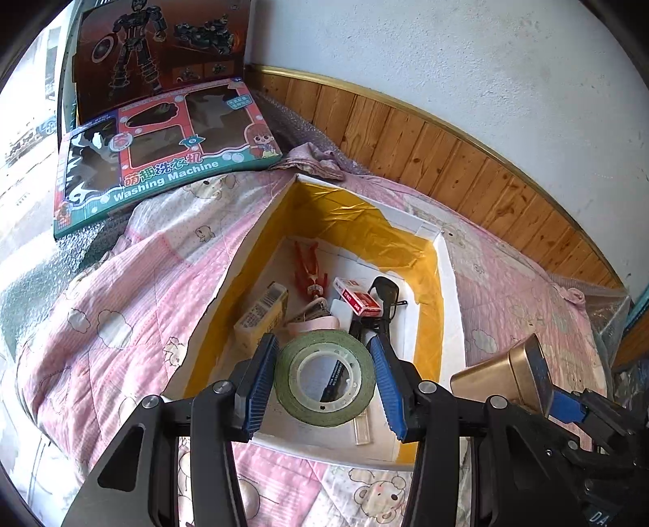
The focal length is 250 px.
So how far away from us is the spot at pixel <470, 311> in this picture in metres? 0.412
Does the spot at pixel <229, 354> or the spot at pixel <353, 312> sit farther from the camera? spot at pixel <353, 312>
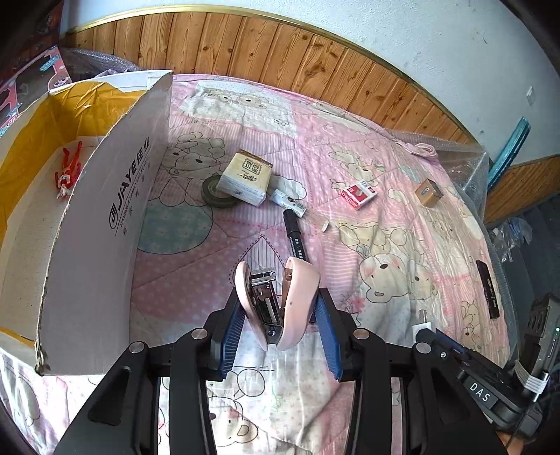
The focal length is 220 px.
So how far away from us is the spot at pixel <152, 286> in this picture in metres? 0.172
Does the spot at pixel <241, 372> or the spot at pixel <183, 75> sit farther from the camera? spot at pixel <183, 75>
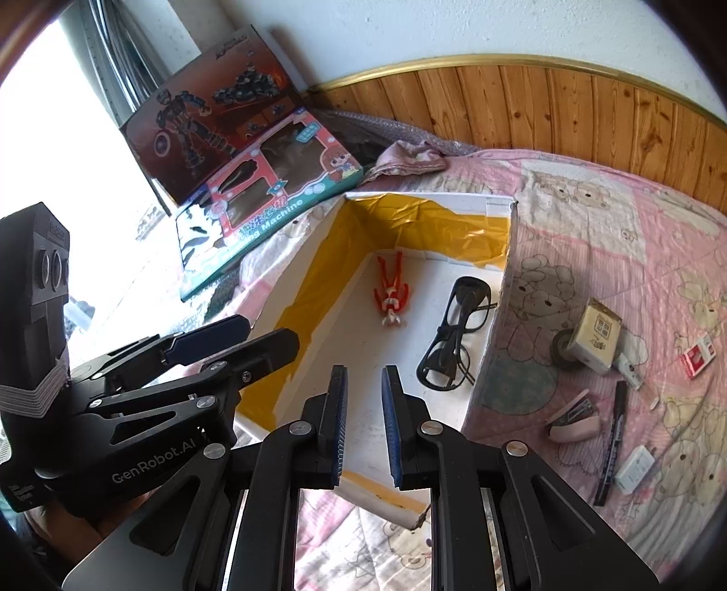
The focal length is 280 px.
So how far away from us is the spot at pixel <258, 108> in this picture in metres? 0.567
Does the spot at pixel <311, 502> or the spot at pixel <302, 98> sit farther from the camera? spot at pixel <302, 98>
